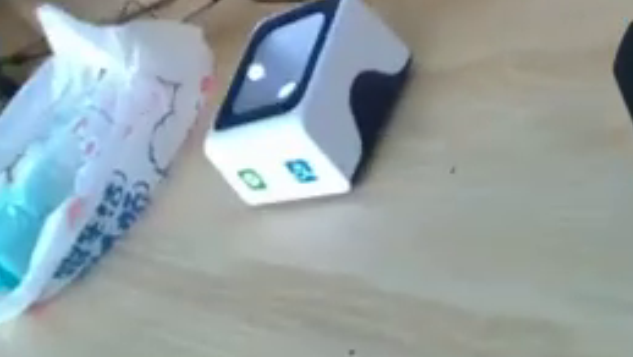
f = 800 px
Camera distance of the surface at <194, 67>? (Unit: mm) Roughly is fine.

682

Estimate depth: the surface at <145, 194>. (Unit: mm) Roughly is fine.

639

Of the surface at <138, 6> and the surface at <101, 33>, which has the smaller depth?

surface at <101, 33>

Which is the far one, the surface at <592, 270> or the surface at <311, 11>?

surface at <311, 11>

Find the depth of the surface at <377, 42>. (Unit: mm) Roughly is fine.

481

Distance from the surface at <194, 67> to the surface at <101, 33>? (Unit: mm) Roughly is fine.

84

